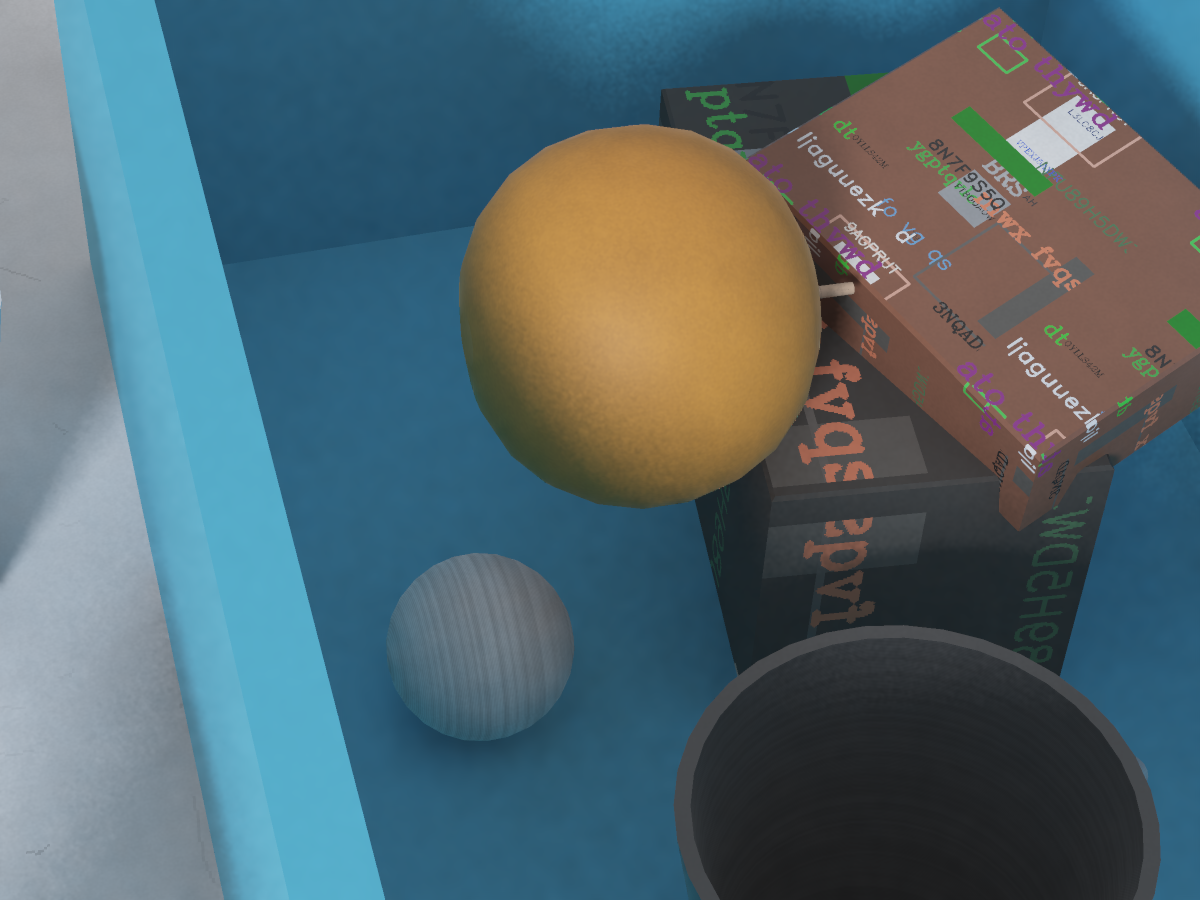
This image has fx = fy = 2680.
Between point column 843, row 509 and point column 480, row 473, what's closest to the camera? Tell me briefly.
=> point column 843, row 509
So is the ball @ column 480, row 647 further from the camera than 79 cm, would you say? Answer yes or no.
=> no
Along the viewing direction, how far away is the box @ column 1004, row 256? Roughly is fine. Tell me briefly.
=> Approximately 55 cm.
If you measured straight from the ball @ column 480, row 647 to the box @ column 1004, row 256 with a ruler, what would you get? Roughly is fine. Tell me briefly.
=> roughly 13 cm
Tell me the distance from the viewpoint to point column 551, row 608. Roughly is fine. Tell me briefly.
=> Approximately 56 cm.
